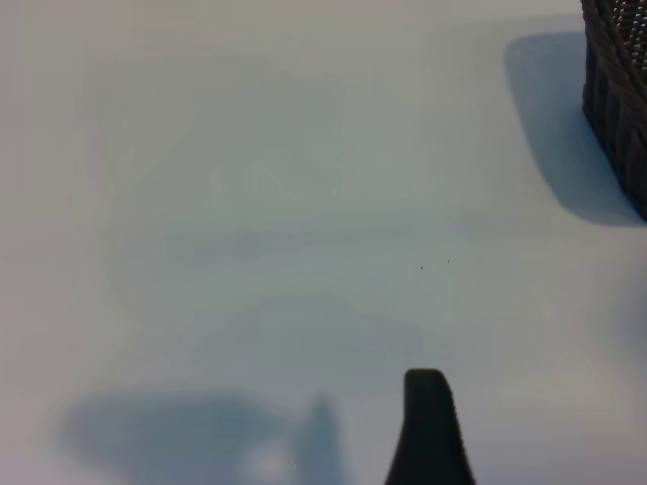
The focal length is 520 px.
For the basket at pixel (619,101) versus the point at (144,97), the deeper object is the point at (144,97).
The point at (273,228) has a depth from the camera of 13.2 inches.
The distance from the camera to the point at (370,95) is 15.6 inches.
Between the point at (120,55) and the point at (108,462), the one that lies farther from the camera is the point at (120,55).
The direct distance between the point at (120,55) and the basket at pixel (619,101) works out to 13.9 inches.
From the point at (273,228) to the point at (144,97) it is 5.9 inches.
